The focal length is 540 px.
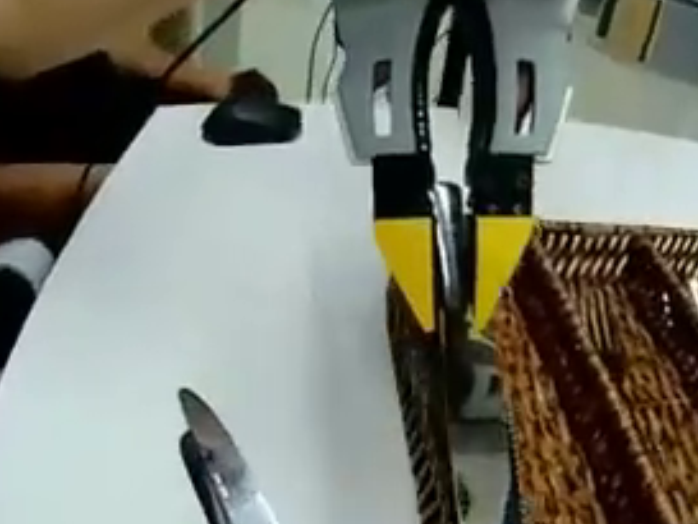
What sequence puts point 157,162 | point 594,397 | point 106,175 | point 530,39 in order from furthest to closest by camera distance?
point 106,175
point 157,162
point 594,397
point 530,39

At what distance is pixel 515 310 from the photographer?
1.050 feet

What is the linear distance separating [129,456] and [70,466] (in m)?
0.03

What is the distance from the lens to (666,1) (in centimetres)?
338.2

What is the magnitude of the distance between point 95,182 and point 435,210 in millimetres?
475

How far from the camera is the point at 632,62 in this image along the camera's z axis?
3.82m

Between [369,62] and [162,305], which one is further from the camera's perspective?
[162,305]

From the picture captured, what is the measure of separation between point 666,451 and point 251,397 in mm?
216

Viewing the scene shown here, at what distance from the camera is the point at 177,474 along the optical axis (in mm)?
232

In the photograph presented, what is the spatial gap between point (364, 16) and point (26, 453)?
0.26m

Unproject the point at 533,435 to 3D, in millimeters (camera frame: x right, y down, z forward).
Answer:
(88, 85, 244)

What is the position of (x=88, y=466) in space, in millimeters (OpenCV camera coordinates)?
(-135, 93, 232)

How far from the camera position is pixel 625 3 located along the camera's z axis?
3.82m

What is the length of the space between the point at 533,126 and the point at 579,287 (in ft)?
0.64

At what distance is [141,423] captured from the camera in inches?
10.04

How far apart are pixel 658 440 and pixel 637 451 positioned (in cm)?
6.4

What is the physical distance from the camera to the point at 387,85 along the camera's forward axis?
180mm

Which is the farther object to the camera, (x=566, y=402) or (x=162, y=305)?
(x=162, y=305)

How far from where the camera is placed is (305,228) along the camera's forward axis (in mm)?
395

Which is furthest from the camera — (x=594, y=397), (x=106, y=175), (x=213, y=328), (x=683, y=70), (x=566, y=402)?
(x=683, y=70)

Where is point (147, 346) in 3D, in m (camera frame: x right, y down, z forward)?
(-0.120, 0.045, 0.299)

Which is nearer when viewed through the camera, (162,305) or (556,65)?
(556,65)

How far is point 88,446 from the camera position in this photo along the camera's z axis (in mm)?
242
